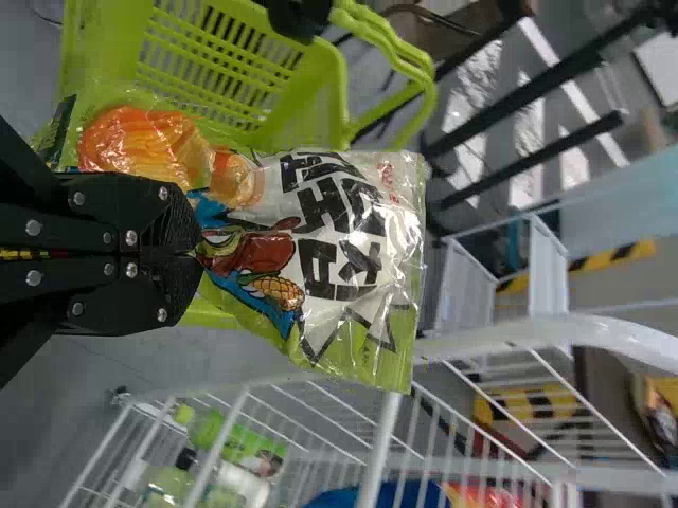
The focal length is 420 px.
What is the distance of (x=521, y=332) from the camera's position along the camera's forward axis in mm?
270

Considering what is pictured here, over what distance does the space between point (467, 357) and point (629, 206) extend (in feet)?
6.48

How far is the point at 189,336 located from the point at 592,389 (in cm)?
105.4

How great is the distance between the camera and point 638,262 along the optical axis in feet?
5.45

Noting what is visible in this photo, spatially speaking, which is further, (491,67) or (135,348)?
(491,67)

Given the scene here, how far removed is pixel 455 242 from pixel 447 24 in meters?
0.96

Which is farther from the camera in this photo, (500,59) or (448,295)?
(500,59)

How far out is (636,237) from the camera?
5.714ft

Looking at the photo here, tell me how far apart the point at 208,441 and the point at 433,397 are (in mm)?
497

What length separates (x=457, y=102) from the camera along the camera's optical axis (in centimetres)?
273.5

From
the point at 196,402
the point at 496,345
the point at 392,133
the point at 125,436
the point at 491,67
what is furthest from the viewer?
the point at 491,67

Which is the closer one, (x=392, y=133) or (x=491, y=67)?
(x=392, y=133)

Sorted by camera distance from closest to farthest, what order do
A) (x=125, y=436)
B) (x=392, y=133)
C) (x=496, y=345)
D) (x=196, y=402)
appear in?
(x=496, y=345) < (x=196, y=402) < (x=125, y=436) < (x=392, y=133)

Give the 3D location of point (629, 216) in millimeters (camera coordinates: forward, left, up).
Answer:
(1826, -1262, 156)

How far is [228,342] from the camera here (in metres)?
1.24

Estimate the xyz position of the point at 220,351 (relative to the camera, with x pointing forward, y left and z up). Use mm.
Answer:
(1214, 358, -293)

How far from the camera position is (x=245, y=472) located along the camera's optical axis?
71.6cm

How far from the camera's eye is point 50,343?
0.97 m

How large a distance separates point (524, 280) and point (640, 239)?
507mm

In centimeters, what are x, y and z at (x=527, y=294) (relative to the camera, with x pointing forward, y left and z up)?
(195.9, -86.3, -20.4)

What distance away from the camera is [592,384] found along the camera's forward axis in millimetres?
1003

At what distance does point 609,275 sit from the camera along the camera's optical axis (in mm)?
1727

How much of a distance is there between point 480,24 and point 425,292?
1.12m
